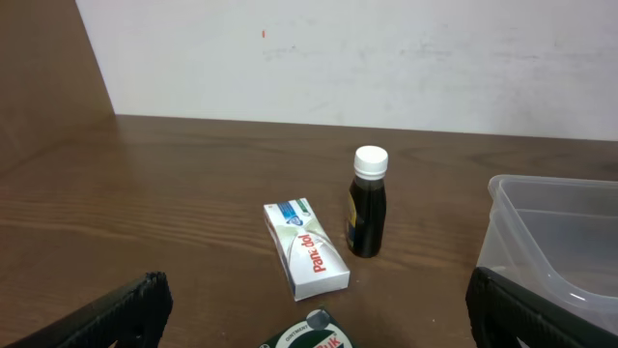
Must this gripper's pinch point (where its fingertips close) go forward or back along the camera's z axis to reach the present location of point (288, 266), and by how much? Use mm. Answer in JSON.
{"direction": "forward", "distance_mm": 184}

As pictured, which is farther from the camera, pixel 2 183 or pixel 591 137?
pixel 591 137

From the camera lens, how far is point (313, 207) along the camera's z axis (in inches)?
15.62

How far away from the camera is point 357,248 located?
1.051 feet

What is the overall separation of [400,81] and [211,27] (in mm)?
332

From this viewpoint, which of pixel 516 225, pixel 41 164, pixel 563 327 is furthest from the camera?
pixel 41 164

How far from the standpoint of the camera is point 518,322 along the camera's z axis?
72 mm

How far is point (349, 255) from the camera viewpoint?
1.072 ft

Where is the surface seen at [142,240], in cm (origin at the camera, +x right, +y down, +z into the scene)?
(-18.8, 7.2, 34.6)

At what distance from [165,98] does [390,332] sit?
1.899ft

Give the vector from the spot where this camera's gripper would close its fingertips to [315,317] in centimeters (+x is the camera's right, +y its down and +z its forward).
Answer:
(0.4, 7.5, 14.3)

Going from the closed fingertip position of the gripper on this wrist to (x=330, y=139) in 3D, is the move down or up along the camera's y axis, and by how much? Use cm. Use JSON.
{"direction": "up", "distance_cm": 9.7}

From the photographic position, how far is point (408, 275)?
30.4 cm

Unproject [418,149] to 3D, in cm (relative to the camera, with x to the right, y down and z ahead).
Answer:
(18.0, -4.3, 52.7)

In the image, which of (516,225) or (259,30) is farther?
(259,30)

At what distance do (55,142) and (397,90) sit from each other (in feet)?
1.98

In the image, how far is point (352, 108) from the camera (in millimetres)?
576

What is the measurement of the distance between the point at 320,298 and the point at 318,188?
175 mm

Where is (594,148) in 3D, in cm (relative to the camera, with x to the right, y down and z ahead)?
(48.0, -4.5, 52.7)

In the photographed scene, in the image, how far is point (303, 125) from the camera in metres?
0.62

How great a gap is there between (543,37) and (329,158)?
14.63 inches

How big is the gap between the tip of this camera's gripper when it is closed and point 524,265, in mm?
171

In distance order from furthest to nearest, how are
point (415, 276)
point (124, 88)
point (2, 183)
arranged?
1. point (124, 88)
2. point (2, 183)
3. point (415, 276)

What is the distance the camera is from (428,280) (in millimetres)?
299

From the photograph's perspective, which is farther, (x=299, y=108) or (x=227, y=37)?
(x=299, y=108)

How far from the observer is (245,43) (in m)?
0.53

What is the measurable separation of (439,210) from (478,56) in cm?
27.8
